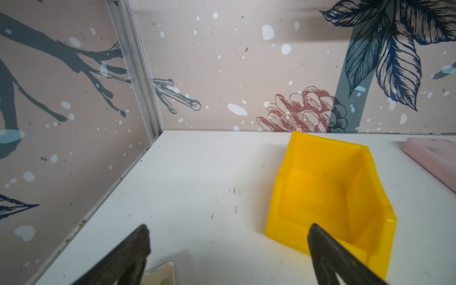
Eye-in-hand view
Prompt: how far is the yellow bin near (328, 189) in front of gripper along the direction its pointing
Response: About 15.8 centimeters along the axis.

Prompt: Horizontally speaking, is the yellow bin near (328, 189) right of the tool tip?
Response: yep

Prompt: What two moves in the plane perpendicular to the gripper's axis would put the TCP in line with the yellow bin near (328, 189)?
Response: Go 18.8 centimeters right and 11.9 centimeters down.

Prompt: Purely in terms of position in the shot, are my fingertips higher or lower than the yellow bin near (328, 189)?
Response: In the shot, the fingertips appear lower than the yellow bin near (328, 189).

